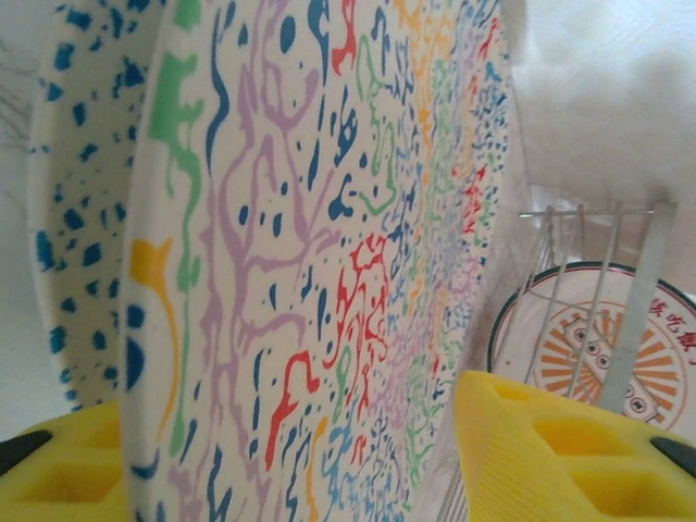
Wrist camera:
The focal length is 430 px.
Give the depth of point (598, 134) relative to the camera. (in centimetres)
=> 30.7 centimetres.
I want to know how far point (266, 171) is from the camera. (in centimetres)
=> 7.1 centimetres.
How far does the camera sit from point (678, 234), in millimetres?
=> 366 millimetres.
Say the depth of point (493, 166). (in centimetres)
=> 25.3 centimetres.
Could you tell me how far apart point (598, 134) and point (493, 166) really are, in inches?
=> 4.6 inches.
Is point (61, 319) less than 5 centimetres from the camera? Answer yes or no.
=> No.
